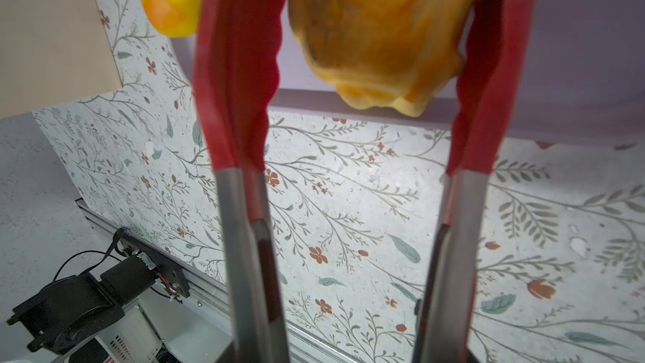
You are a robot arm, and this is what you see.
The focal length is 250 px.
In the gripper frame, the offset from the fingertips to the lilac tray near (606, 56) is 9.1 cm to the right, 8.4 cm up and 3.0 cm forward.
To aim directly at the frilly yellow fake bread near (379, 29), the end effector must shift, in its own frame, up.
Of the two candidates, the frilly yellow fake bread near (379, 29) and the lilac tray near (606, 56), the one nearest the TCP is the frilly yellow fake bread.
